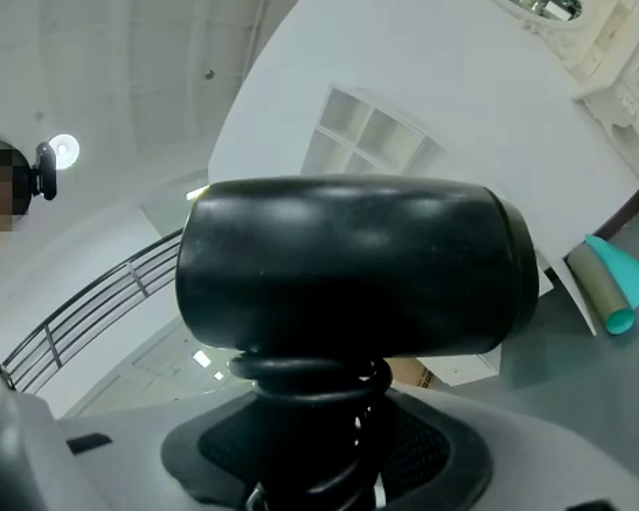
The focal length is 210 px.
Question: How far into the scene is the spot at pixel x=164, y=250, counting from the camera? Tell me briefly.
Answer: Looks like 2.96 m.

Question: Depth of the spot at pixel x=192, y=102 from the viewer? Answer in a sentence.
Answer: The spot at pixel x=192, y=102 sits about 3.20 m away.

Question: Is the spot at pixel x=318, y=85 or is the spot at pixel x=366, y=273 the farther one from the camera? Tell me briefly.
Answer: The spot at pixel x=318, y=85, by depth.

Question: Let me know whether the spot at pixel x=450, y=170 is farther from the camera than 0.5 m.
Answer: yes

